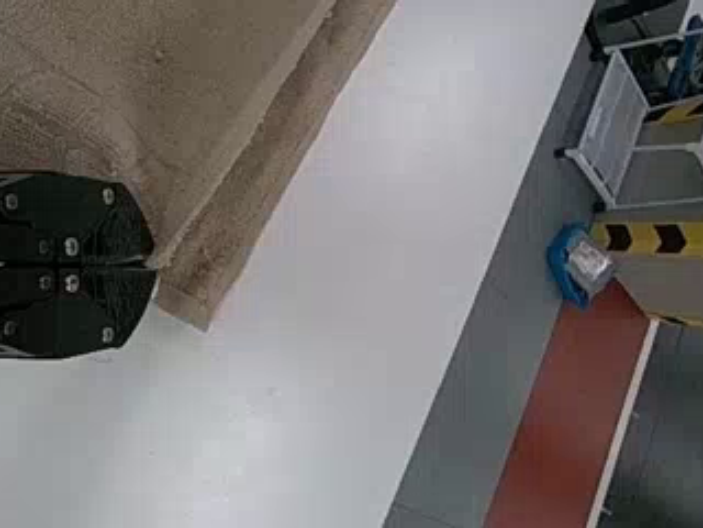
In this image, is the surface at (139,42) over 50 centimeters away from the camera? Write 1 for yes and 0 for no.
0
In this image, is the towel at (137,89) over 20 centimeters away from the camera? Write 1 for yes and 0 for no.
1
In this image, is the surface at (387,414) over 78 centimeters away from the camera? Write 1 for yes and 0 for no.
0
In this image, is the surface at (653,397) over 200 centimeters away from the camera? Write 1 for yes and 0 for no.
1
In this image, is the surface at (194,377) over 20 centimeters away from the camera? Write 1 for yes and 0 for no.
1
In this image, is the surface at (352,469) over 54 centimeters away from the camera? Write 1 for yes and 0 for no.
0
